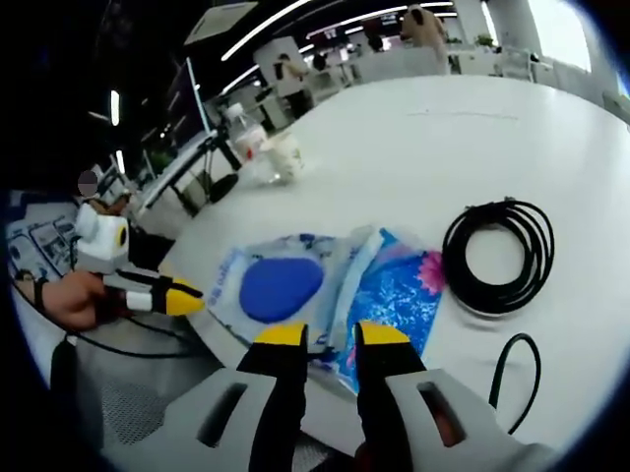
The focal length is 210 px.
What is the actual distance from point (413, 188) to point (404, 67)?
8.743 ft

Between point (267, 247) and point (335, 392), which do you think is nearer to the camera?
point (335, 392)

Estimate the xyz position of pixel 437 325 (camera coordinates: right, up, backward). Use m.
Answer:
(0.085, -0.071, -0.129)

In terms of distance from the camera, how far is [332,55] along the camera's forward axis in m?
2.600

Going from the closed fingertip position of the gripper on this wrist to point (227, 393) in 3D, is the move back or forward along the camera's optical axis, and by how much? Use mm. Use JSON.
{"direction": "back", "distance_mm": 86}

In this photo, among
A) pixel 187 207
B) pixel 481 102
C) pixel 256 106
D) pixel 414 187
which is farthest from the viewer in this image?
pixel 256 106

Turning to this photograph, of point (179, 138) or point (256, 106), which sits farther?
point (256, 106)

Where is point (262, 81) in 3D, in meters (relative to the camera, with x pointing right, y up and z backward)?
(-1.386, 3.360, -3.653)

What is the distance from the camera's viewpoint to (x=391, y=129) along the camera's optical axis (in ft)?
1.229

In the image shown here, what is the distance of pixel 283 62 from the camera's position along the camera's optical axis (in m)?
2.487

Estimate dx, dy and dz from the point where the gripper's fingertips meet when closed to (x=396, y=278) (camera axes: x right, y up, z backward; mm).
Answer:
(50, 15, -40)

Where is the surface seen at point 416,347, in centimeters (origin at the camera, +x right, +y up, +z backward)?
(6.7, -8.5, -12.5)

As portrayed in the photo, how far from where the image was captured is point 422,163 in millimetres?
263

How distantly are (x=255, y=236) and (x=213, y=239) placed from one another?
0.120m

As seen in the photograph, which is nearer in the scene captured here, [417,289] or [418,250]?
[417,289]

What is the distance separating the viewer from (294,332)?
88mm

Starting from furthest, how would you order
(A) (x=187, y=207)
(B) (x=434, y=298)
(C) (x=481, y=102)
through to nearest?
(A) (x=187, y=207)
(C) (x=481, y=102)
(B) (x=434, y=298)

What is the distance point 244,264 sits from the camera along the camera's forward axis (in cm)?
25.2

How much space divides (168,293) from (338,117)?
0.604 m

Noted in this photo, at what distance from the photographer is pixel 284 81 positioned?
8.853ft

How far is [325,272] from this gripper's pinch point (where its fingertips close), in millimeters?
69

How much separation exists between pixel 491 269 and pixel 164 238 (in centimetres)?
197.7

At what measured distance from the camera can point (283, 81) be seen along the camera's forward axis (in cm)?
270.1

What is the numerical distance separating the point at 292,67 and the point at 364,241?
3.543 meters

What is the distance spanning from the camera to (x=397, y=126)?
0.376 meters

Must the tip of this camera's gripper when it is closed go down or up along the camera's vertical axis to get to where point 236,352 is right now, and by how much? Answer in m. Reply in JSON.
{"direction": "down", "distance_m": 0.071}

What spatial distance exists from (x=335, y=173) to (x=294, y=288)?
0.680 feet
